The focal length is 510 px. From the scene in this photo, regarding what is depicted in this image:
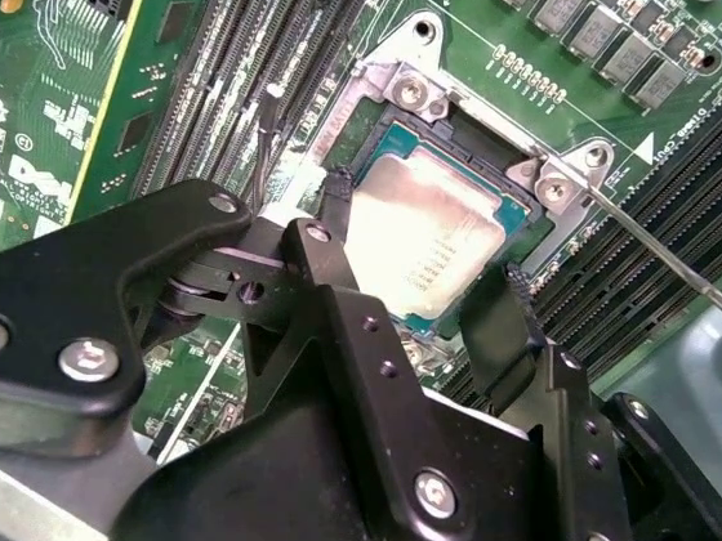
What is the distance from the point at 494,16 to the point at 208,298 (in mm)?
92

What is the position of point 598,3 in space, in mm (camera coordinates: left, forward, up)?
(-54, 115, 61)

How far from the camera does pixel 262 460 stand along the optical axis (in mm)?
62

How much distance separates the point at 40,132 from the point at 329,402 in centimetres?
13.1

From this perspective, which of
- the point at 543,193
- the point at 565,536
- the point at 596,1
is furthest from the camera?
the point at 543,193

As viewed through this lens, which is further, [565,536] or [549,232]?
[549,232]

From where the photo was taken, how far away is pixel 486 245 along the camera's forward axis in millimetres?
144

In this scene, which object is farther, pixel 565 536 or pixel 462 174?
pixel 462 174

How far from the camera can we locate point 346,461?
0.07 metres

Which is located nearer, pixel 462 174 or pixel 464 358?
pixel 462 174

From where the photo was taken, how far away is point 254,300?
0.345ft

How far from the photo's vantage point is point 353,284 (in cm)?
10.0

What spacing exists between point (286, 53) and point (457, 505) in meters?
0.11

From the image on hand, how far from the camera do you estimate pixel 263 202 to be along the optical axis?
152 mm

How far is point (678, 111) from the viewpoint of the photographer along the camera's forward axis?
127 mm

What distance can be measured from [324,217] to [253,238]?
0.90 inches

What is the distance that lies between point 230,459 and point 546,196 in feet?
0.36

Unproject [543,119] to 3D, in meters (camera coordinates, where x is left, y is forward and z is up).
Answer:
(-0.047, 0.131, 0.039)

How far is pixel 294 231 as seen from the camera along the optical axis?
110 millimetres

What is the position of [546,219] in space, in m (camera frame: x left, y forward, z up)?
(-0.053, 0.145, 0.015)

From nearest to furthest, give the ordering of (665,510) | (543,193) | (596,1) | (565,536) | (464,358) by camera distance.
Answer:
(565,536) < (665,510) < (596,1) < (543,193) < (464,358)

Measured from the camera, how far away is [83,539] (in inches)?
2.20

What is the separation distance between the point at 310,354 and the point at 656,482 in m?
0.07
